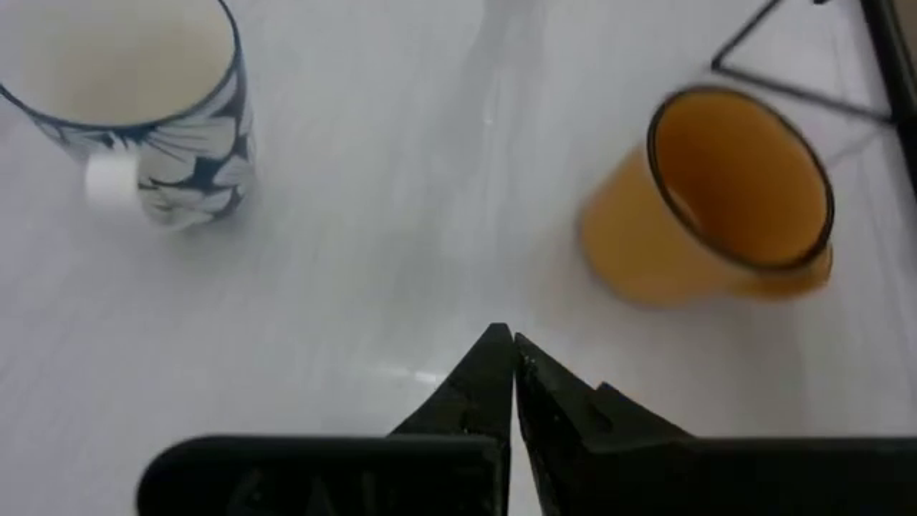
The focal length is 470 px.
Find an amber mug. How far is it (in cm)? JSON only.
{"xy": [708, 215], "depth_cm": 31.8}
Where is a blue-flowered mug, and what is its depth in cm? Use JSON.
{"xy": [122, 69], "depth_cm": 21.7}
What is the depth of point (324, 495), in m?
0.038
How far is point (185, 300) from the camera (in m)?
0.251
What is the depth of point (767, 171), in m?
0.273
